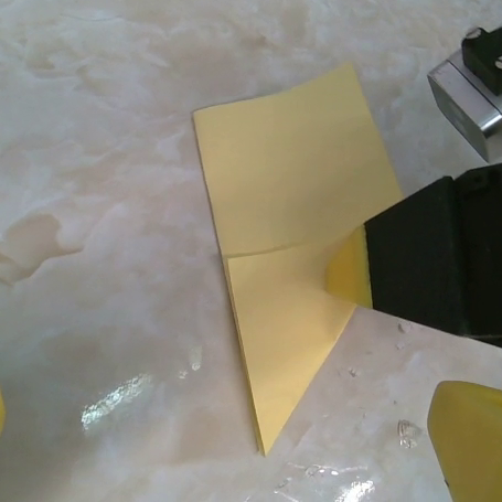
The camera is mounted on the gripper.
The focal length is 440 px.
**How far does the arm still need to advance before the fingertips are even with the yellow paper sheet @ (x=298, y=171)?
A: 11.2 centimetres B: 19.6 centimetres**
B

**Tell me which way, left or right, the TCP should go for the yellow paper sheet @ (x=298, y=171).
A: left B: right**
B

